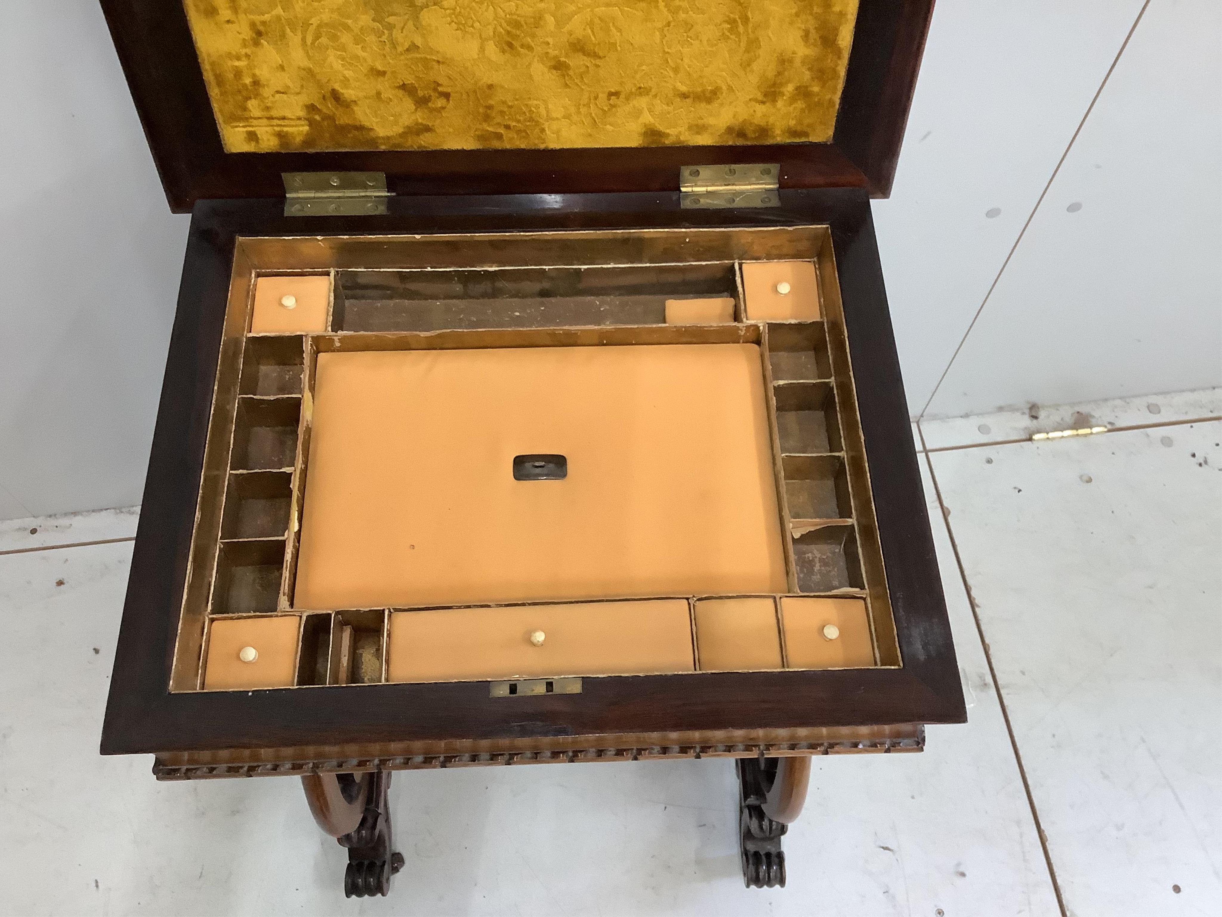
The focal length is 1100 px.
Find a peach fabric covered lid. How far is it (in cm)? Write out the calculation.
Location: (538, 535)
Edge pixels: (307, 487), (769, 468)
Size in the image = √((769 − 307)² + (487 − 468)²) = 462 px
Real size ≈ 26.7 cm
Depth = focal length × real size ÷ size in the image = 1100 × 26.7 ÷ 462 = 63.6 cm
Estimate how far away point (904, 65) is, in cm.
59.7
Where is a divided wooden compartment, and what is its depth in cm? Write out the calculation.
Location: (524, 315)
Edge pixels: (211, 443), (852, 399)
Size in the image = √((852 − 211)² + (443 − 399)²) = 643 px
Real size ≈ 37.8 cm
Depth = focal length × real size ÷ size in the image = 1100 × 37.8 ÷ 643 = 64.7 cm
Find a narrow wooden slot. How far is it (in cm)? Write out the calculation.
Location: (519, 296)
Edge pixels: (333, 307), (736, 289)
Size in the image = √((736 − 333)² + (307 − 289)²) = 403 px
Real size ≈ 25.1 cm
Depth = focal length × real size ÷ size in the image = 1100 × 25.1 ÷ 403 = 68.5 cm
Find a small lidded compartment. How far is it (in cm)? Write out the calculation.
Location: (541, 641)
Edge pixels: (390, 648), (691, 633)
Size in the image = √((691 − 390)² + (648 − 633)²) = 301 px
Real size ≈ 15.8 cm
Depth = focal length × real size ÷ size in the image = 1100 × 15.8 ÷ 301 = 57.7 cm
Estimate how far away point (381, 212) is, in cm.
64.2
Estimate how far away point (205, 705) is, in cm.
52.6
